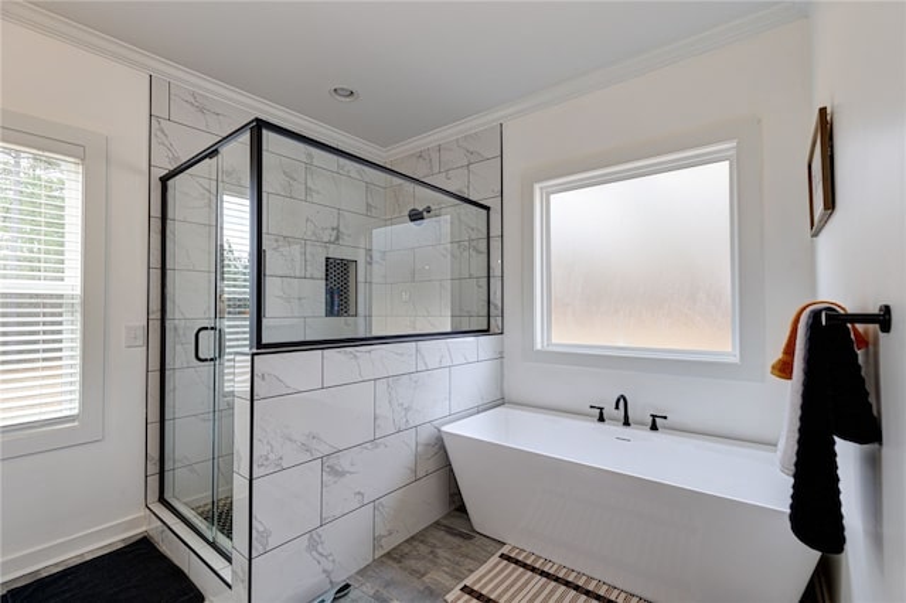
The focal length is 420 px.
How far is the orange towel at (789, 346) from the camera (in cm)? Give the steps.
Edges: (769, 371), (863, 333)
True size ≈ 28.5 cm
Apparent size = √((863 − 769)² + (371 − 333)²) = 101 px
Depth = focal length × true size ÷ apparent size = 420 × 28.5 ÷ 101 = 118.5 cm
